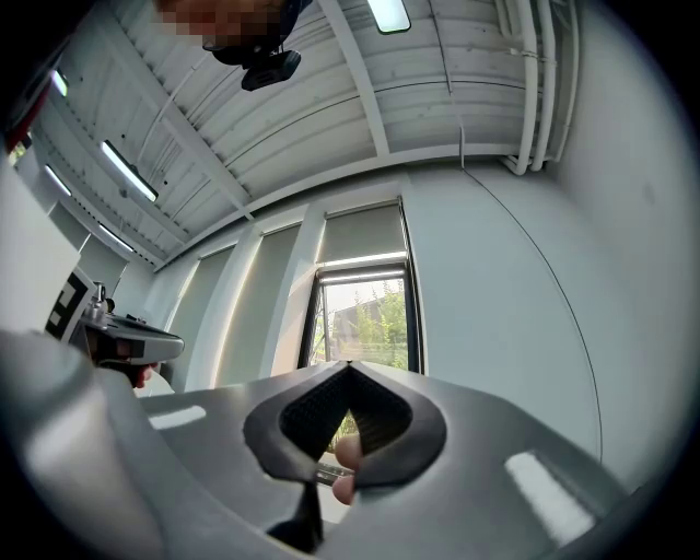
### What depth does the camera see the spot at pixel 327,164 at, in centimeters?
146.3

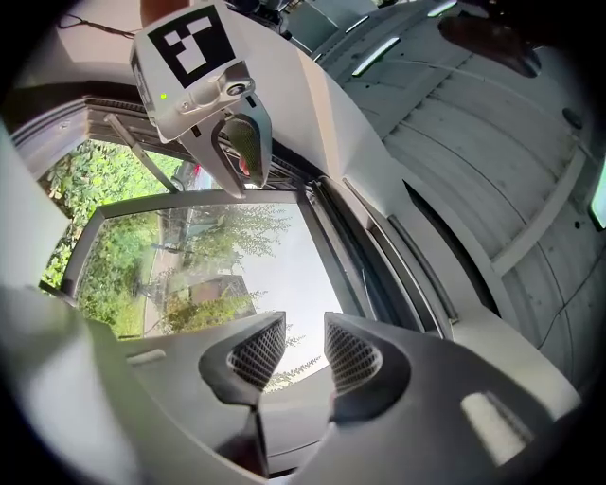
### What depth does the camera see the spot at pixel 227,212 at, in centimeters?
41.0

